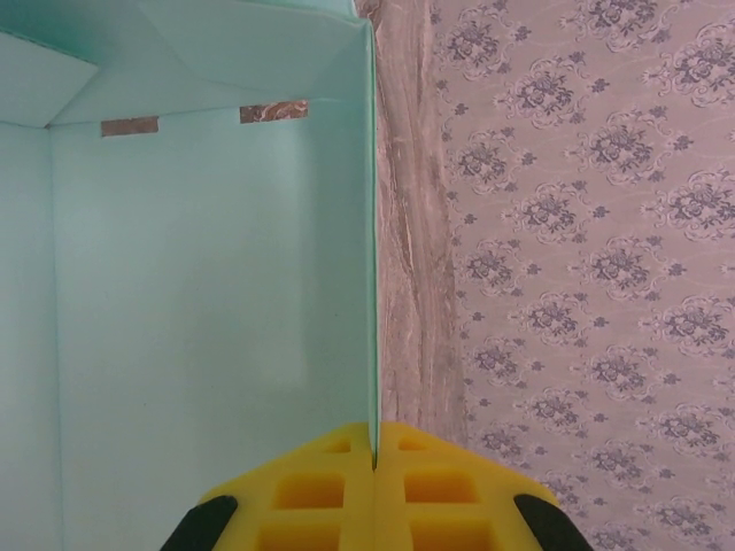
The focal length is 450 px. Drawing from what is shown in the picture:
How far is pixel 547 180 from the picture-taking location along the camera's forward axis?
448 millimetres

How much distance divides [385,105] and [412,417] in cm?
26.4

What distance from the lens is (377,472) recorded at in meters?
0.071

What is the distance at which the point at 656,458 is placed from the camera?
485 mm

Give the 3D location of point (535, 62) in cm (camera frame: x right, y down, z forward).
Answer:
(15.7, -20.2, 42.0)

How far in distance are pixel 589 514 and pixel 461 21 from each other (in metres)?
0.581

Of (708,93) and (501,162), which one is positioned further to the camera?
(501,162)

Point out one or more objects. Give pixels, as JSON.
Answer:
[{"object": "upright wall", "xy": [208, 288]}]

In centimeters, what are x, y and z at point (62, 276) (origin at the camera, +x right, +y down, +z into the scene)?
(-9.7, 0.0, 14.1)

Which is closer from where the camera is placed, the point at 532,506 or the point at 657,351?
the point at 532,506

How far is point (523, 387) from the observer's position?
1.735 ft

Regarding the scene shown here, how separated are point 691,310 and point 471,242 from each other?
0.726 ft

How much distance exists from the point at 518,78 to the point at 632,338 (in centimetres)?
28.6

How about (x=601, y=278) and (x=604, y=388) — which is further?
(x=604, y=388)

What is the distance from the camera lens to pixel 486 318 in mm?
522

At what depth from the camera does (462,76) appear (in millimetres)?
453

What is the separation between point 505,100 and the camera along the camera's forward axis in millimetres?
442

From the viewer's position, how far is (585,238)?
448 mm
